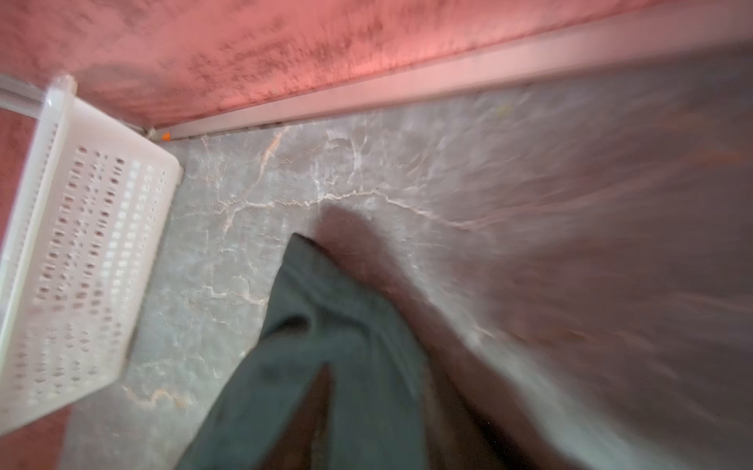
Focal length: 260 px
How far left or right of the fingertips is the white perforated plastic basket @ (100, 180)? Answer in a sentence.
The left-right offset of the white perforated plastic basket @ (100, 180) with respect to the end effector is 274 mm left.
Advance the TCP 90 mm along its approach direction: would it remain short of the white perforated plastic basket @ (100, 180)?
yes
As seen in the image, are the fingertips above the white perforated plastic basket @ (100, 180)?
No.
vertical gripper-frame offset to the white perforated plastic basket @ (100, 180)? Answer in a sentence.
Aligning the fingers with the white perforated plastic basket @ (100, 180), as seen in the wrist camera, takes a vertical move of 7 mm up.
